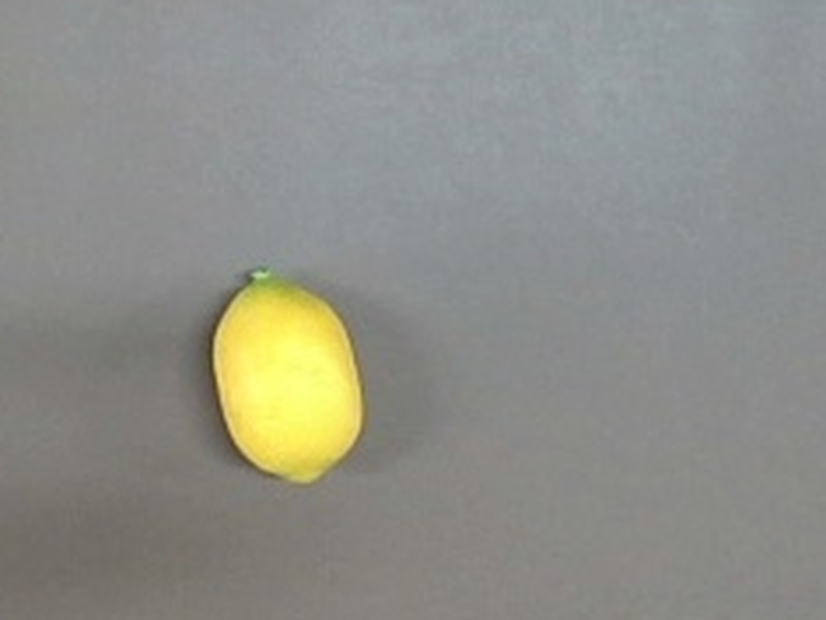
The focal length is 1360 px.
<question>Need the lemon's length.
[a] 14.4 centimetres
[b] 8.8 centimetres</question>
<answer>b</answer>
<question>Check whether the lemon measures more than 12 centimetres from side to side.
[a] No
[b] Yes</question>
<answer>a</answer>
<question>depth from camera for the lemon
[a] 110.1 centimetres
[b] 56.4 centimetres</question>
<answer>b</answer>
